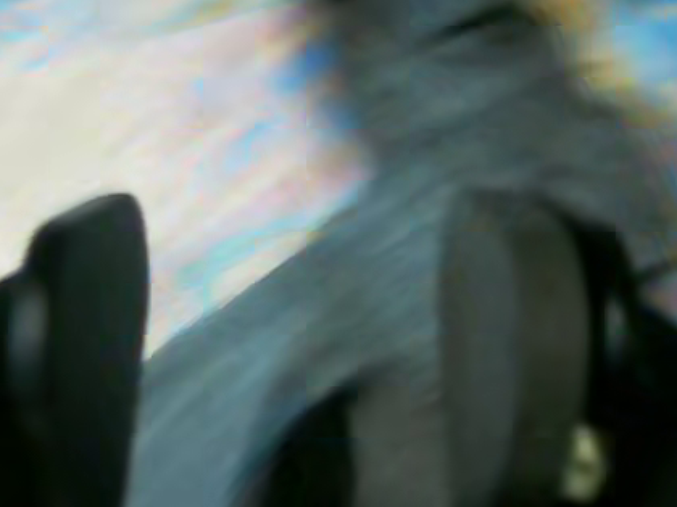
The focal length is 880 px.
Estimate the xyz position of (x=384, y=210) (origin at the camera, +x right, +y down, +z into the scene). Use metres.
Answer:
(0.015, -0.014, 0.290)

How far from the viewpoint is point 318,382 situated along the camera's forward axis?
0.862 feet

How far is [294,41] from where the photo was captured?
32.1 centimetres

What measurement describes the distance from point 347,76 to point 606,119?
92 mm

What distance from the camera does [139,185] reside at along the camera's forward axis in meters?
0.300

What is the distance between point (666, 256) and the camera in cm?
29.0

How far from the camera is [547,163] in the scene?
0.984 feet

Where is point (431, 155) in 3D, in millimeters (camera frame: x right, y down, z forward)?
(31, -33, 300)

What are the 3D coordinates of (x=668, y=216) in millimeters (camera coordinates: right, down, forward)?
(110, -12, 296)

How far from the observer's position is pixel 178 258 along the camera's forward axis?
0.948ft

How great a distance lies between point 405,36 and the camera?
0.321m

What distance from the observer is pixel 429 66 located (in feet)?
1.036

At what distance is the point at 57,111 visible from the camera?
1.032ft

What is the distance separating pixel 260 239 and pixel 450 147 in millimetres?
72
